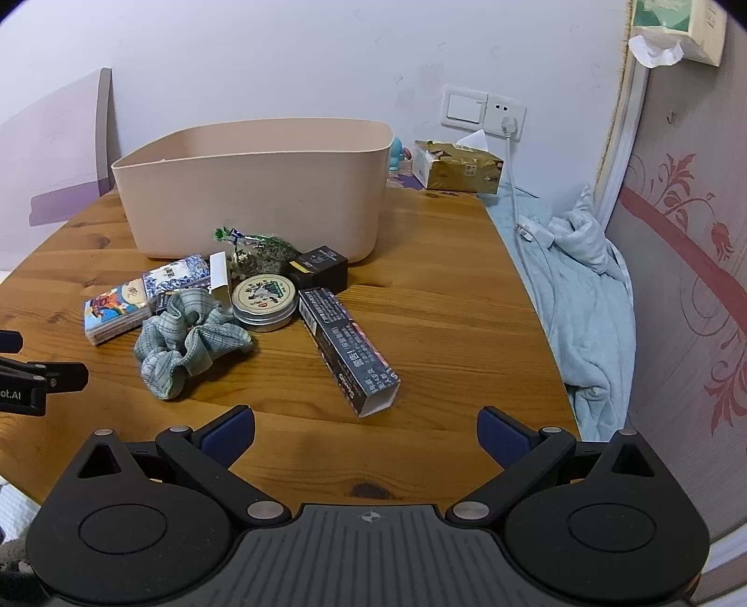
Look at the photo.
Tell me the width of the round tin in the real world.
Approximately 5.3 centimeters.
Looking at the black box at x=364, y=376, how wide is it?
Approximately 3.3 centimeters.
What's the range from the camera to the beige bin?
Approximately 26.7 centimeters.
